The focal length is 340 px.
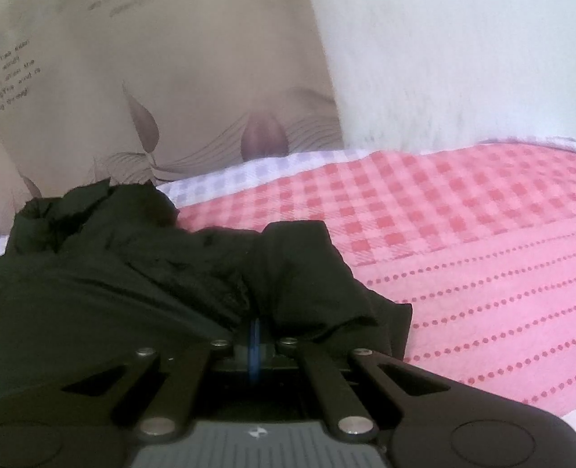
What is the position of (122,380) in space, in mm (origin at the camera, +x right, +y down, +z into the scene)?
(-38, 34, 66)

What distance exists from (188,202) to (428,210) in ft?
0.813

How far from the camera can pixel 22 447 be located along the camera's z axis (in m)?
0.036

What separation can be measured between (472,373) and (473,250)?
0.308 feet

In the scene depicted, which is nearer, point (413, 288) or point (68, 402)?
point (68, 402)

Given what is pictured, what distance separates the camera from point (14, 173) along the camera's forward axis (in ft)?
1.219

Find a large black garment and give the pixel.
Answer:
[117,280]

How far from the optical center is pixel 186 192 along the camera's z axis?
1.232ft

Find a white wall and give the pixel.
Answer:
(464, 37)

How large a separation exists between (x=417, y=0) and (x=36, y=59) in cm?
42.9

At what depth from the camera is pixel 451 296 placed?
0.586 ft

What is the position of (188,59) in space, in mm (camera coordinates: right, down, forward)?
(-99, -183, 305)

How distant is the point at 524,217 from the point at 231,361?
0.245 metres

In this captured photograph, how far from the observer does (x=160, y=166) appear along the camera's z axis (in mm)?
384

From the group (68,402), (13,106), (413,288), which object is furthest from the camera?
(13,106)

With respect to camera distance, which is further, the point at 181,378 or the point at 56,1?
the point at 56,1

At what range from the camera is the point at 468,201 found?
9.70 inches

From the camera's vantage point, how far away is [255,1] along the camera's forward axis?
0.271 meters

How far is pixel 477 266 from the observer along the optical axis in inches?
7.55
